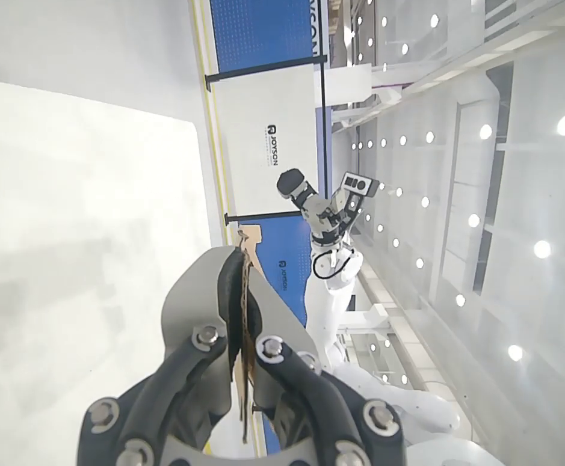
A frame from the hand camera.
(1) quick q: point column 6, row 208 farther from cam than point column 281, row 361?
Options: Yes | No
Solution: Yes
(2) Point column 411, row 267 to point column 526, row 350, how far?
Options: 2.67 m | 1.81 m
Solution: 2.67 m
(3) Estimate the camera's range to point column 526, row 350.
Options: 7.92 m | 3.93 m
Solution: 3.93 m
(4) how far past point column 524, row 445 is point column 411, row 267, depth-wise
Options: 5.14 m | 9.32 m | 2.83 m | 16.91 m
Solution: 2.83 m
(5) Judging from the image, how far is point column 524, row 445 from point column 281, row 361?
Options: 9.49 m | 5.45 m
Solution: 5.45 m
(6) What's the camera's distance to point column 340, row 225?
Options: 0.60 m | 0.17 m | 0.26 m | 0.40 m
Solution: 0.60 m
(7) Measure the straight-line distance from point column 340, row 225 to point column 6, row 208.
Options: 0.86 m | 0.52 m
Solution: 0.52 m
